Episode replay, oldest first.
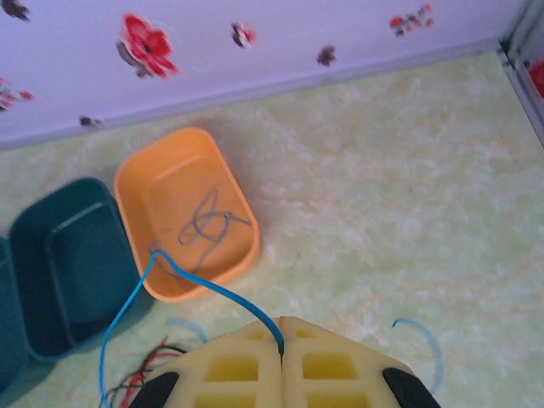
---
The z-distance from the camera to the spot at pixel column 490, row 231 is 424 mm.
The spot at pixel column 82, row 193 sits 521 mm from the camera.
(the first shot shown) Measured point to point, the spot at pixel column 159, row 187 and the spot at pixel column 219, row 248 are 155 mm apart.
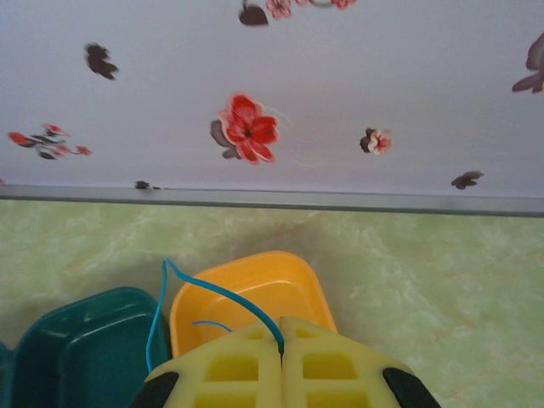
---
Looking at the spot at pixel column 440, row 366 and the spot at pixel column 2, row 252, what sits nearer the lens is the spot at pixel column 440, row 366.
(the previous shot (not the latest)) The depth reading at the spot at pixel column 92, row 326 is 470 mm.
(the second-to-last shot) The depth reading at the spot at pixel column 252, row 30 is 511 mm.
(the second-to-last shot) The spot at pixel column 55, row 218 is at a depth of 529 mm.
